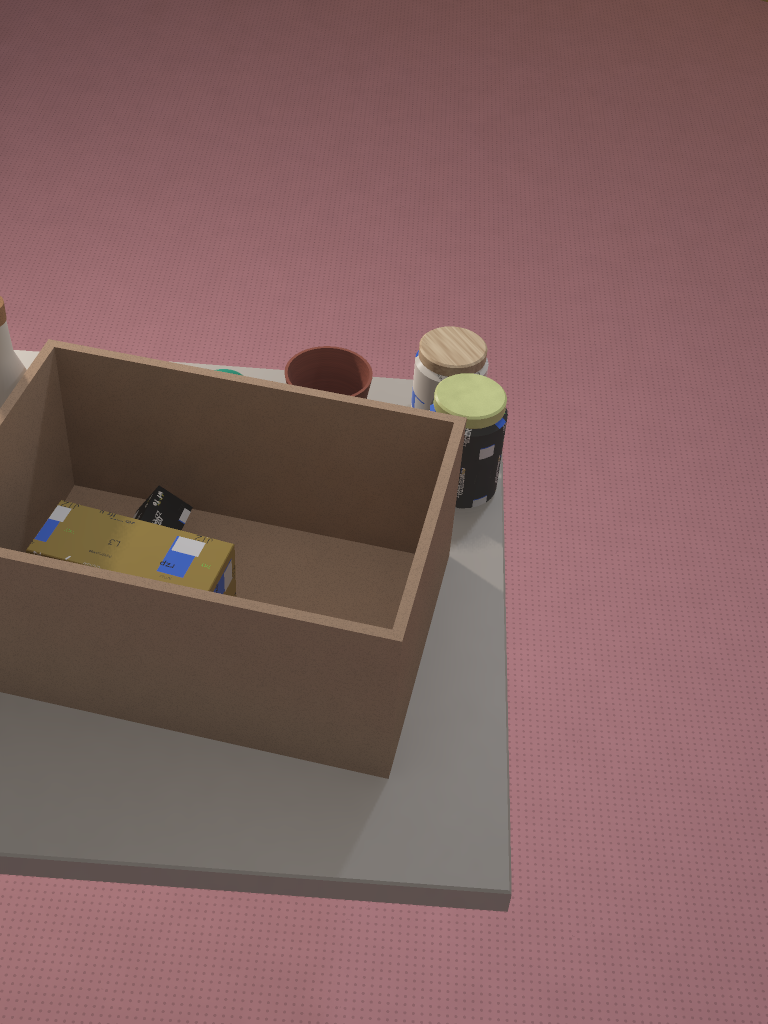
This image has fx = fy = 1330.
Estimate how far the point at (323, 85) lies from the jar at (479, 432) in the physical scene.
Answer:
2.63 m
Estimate how far the point at (286, 348) lies from the point at (730, 83) in the physical scene.
Answer:
1.78 m
Estimate how far the point at (153, 464) lies from the point at (227, 468) in the physical scene.
Answer:
0.07 m
Estimate how far the point at (418, 614) lies from the point at (26, 794) in the physical scene.
Answer:
0.34 m
Is the jar at (479, 432) in excess of 0.7 m from the lens? Yes or no?
Answer:
Yes
What's the distance from my viewpoint to the point at (153, 464)?
Answer:
1.25 m
what is distance of the point at (227, 468) to the camera
Answer:
1.23 m
